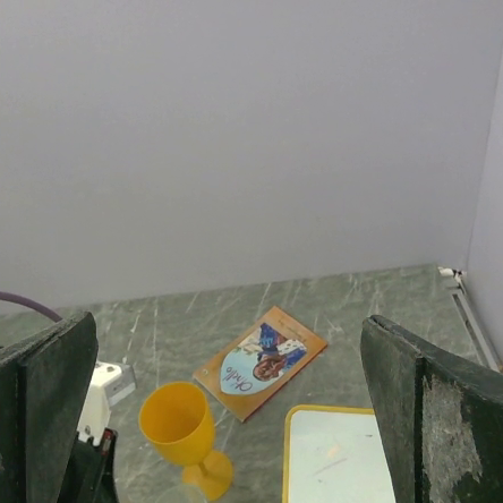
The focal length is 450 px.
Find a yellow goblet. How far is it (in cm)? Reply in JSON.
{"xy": [175, 418], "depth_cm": 57.1}
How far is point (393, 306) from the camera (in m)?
0.798
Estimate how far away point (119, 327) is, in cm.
89.4
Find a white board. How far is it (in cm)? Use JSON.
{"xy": [339, 499], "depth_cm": 48.7}
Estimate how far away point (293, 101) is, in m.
0.660
